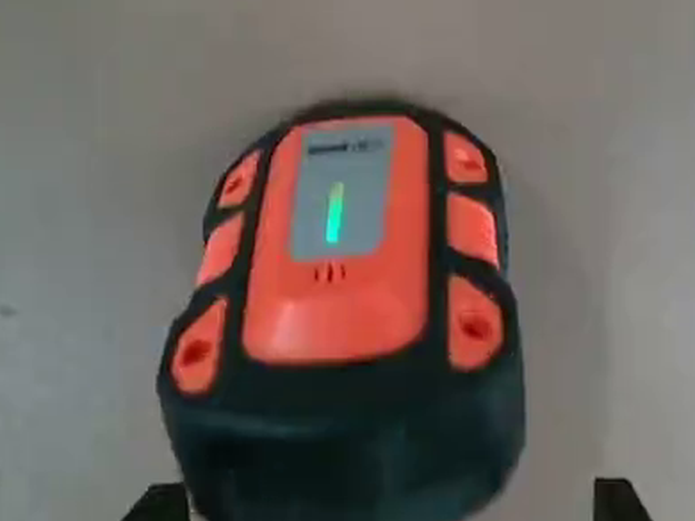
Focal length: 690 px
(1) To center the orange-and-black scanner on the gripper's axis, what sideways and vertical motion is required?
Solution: Move 0.2 in left and 1.5 in up to align with the orange-and-black scanner.
